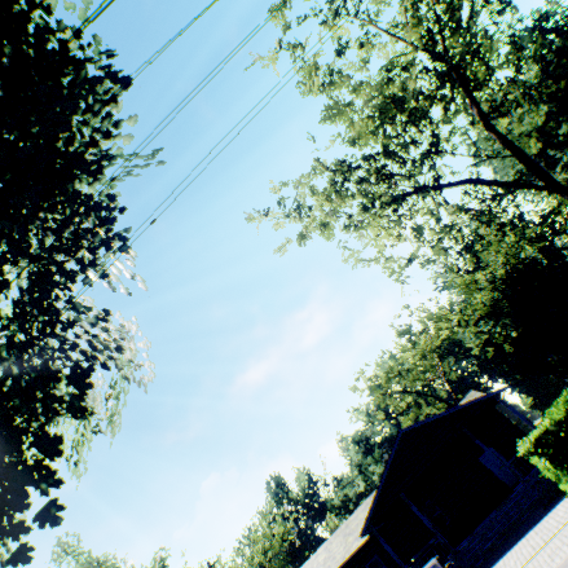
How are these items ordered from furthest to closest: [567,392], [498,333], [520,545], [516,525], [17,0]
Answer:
[498,333] → [567,392] → [516,525] → [520,545] → [17,0]

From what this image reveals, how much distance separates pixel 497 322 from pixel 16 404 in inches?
2160

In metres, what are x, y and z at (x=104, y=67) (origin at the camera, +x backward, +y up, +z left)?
(-8.61, 4.55, 3.81)

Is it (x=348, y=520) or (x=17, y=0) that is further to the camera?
(x=348, y=520)

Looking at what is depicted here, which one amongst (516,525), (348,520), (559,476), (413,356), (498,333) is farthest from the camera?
(413,356)

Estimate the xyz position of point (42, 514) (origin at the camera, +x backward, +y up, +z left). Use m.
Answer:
(-9.32, -5.44, 5.72)

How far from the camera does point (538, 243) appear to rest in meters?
64.4

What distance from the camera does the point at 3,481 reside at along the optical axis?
520 inches

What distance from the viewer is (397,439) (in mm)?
23764

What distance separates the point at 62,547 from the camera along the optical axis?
209ft

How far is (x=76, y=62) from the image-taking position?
8.72 meters

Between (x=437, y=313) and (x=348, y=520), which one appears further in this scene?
(x=437, y=313)

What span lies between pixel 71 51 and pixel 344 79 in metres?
14.7

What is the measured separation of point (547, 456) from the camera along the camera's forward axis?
14.1 m

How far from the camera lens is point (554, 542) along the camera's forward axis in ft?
40.8

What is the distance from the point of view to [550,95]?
52277 millimetres

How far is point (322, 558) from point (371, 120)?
29444mm

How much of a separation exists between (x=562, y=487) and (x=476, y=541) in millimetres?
8514

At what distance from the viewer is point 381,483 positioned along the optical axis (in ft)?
76.1

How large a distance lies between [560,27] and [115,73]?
6630 centimetres

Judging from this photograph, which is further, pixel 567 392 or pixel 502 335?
pixel 502 335

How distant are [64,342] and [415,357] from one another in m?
62.7

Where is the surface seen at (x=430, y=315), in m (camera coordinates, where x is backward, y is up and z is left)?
(-72.42, -5.41, -24.76)
